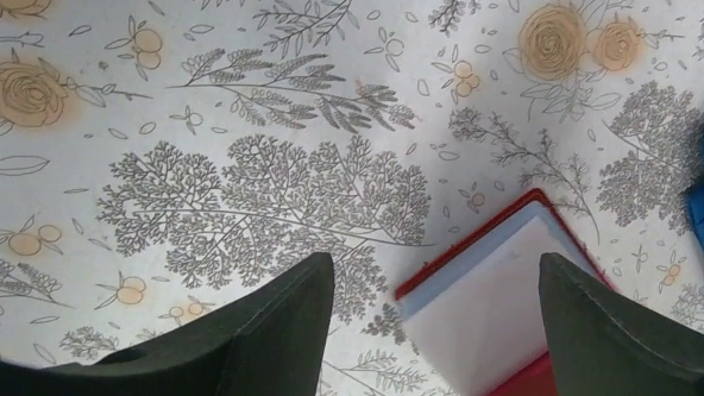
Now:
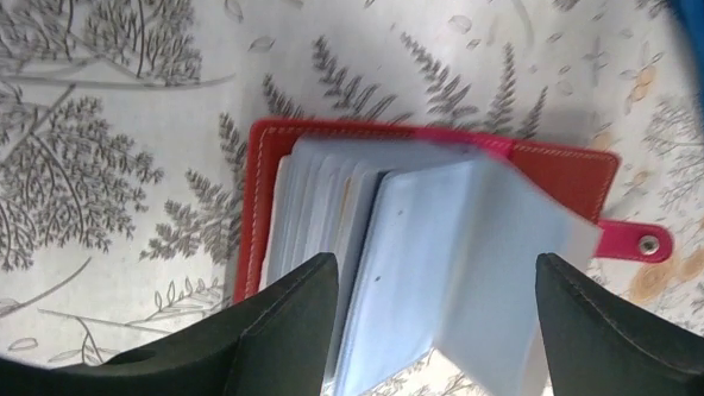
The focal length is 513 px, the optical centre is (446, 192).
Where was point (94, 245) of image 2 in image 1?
[344, 320]
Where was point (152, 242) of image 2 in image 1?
[370, 324]
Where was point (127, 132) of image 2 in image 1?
[380, 264]
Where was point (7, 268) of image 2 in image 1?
hidden
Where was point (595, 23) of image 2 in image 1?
[640, 235]
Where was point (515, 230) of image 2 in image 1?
hidden
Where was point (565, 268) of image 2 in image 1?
on the gripper
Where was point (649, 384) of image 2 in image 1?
on the gripper
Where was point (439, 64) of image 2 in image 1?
hidden
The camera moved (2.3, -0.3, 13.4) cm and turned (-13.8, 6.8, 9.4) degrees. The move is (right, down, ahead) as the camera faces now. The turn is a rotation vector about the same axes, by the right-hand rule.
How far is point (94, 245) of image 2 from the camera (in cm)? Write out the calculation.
Same point in image 1: (344, 320)
Lens distortion: small
With the camera's turn undone = (344, 320) rotated by (13.8, -6.8, -9.4) degrees = (296, 216)
Disparity in x = 296 - 94 = 202 px
Pixels from centre = 296 - 446 = -150 px
Depth = (focal length * move right - pixels from centre * move ahead) / disparity = (513 * 2.3 - (-150) * 13.4) / 202 = (1179.9 - (-2010)) / 202 = 3189.9 / 202 = 15.8 cm
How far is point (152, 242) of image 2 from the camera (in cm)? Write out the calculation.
Same point in image 1: (370, 324)
Lens distortion: small
With the camera's turn undone = (370, 324) rotated by (13.8, -6.8, -9.4) degrees = (323, 215)
Disparity in x = 323 - 152 = 171 px
Pixels from centre = 323 - 446 = -123 px
Depth = (focal length * move right - pixels from centre * move ahead) / disparity = (513 * 2.3 - (-123) * 13.4) / 171 = (1179.9 - (-1648.2)) / 171 = 2828.1 / 171 = 16.5 cm
